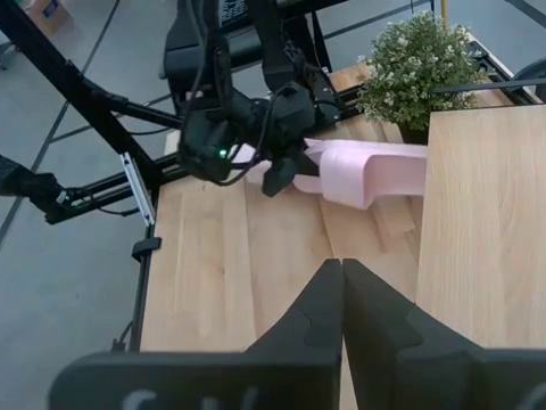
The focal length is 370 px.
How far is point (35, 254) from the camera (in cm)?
223.2
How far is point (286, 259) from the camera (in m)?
0.61
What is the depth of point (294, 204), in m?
0.68
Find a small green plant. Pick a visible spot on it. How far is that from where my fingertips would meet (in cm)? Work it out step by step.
Where the fingertips would meet: pixel (345, 272), depth ≈ 10.9 cm
Small green plant: pixel (420, 62), depth ≈ 50.9 cm
Forward = object depth - fingertip depth = 50.9 - 10.9 = 40.0 cm
Right of the fingertips ≈ 14.3 cm
Down from the fingertips ≈ -22.2 cm
Total distance = √(forward² + right² + down²) = √(40.0² + 14.3² + (-22.2)²) = 47.9 cm
